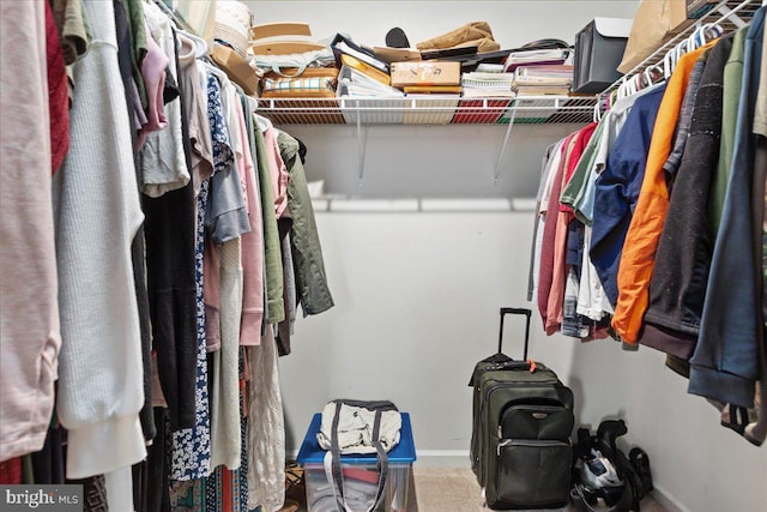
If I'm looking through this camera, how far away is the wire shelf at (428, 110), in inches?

89.2 in

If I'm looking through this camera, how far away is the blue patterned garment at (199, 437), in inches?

50.0 in

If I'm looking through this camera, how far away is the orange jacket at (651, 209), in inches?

49.8 in

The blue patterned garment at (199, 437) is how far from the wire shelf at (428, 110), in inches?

64.5 in

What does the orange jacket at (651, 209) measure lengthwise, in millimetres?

741 mm

